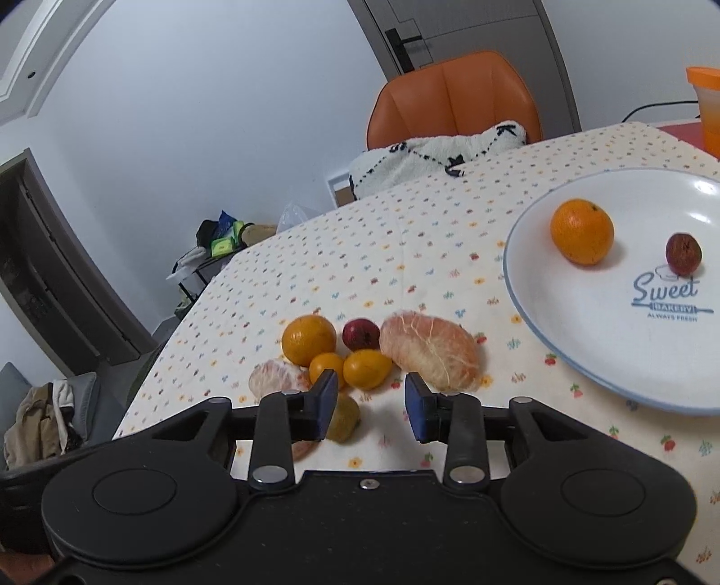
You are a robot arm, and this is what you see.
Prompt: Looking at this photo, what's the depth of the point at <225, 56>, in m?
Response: 1.29 m

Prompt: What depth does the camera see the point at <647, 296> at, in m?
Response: 0.15 m

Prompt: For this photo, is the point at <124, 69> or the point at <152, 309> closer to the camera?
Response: the point at <124, 69>

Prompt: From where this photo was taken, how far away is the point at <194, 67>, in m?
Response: 1.31 m

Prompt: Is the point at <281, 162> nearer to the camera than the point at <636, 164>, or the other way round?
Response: the point at <636, 164>

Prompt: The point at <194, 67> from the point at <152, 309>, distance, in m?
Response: 1.94 m

